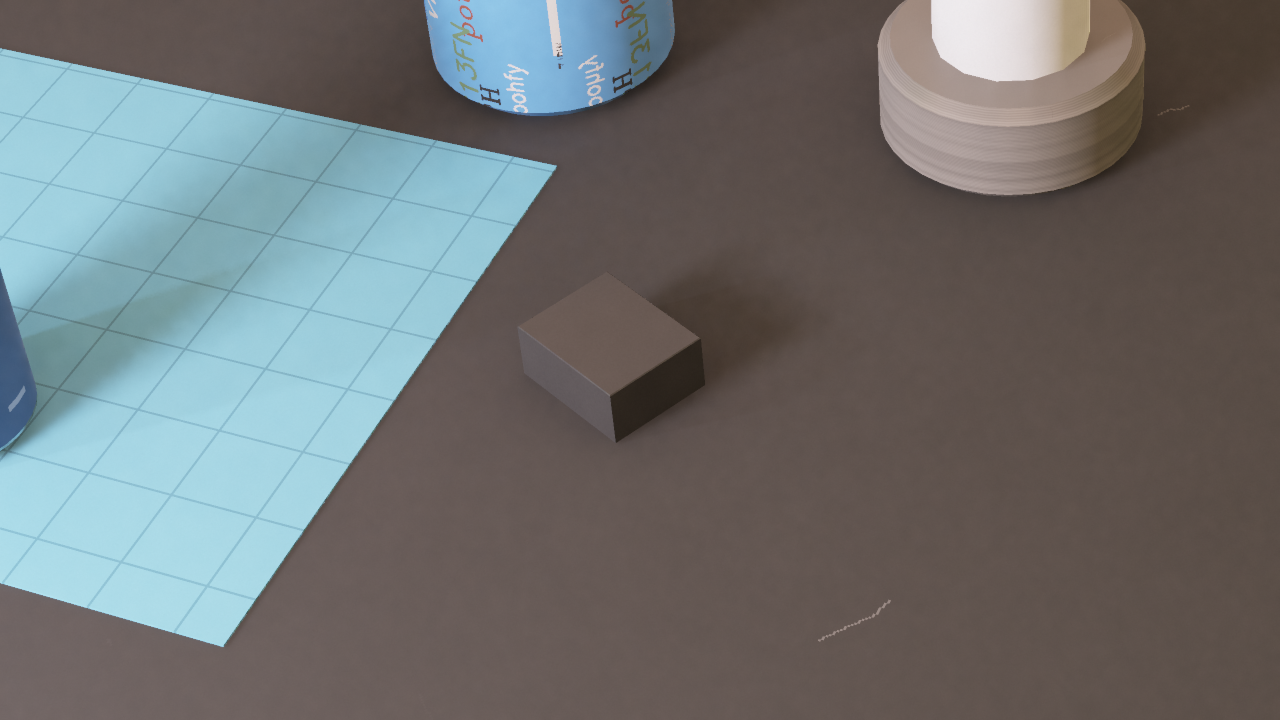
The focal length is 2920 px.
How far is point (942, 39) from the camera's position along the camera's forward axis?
91.1 cm

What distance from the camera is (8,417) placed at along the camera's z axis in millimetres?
861

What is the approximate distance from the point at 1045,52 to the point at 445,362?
208 mm

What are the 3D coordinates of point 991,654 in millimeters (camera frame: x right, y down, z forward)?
(94, 79, 779)

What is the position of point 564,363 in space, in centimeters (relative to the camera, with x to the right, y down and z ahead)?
(-2.2, 0.1, 85.1)

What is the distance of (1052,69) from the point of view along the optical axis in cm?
90.5

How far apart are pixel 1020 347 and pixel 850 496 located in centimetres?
7.9

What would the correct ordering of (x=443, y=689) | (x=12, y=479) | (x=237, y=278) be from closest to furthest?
1. (x=443, y=689)
2. (x=12, y=479)
3. (x=237, y=278)

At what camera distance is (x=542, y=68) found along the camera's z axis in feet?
3.11

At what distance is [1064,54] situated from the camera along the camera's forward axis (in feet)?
2.96

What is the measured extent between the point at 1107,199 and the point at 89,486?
0.33m

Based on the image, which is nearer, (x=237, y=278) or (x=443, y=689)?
(x=443, y=689)

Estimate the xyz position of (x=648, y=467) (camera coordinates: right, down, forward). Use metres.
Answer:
(0.002, 0.031, 0.843)

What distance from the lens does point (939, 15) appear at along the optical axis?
907mm

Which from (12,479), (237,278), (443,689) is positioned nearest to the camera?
(443,689)

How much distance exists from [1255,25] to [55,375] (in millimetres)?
409

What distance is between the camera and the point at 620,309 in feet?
2.84

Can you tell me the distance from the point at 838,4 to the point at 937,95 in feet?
0.36

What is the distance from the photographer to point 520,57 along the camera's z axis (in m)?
0.95

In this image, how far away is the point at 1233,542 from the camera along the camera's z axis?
802 millimetres

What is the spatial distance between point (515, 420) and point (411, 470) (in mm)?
35

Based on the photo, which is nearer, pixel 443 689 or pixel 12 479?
pixel 443 689
